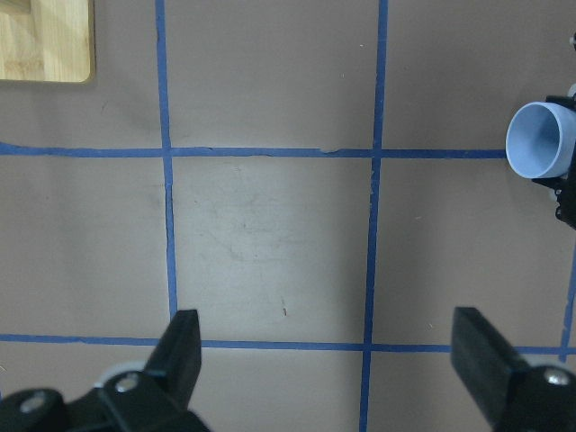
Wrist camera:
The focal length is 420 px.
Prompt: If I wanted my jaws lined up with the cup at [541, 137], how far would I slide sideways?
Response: Right 24.1 cm

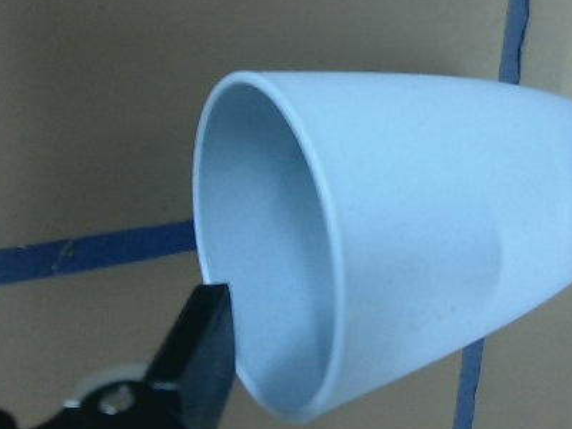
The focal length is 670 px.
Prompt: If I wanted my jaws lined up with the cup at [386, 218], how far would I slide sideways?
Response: Left 1.0 cm

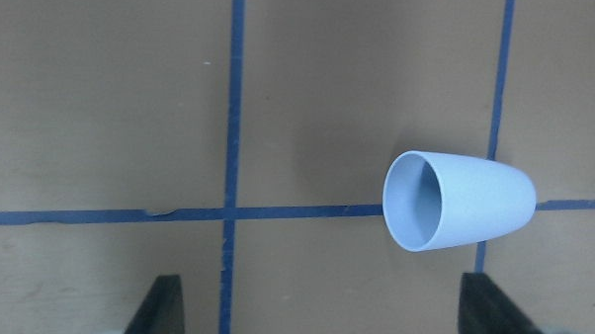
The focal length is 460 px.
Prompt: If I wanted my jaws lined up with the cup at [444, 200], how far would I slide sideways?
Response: Right 9.7 cm

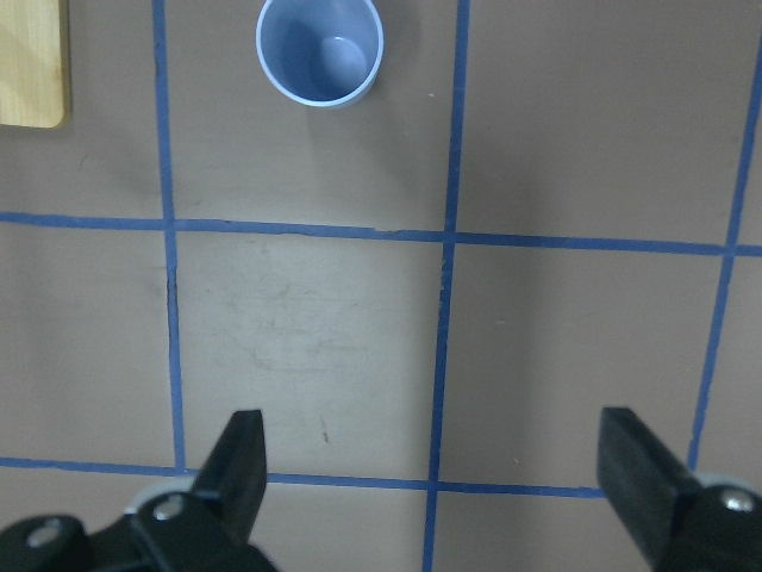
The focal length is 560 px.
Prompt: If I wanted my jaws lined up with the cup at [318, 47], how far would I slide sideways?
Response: Left 7.6 cm

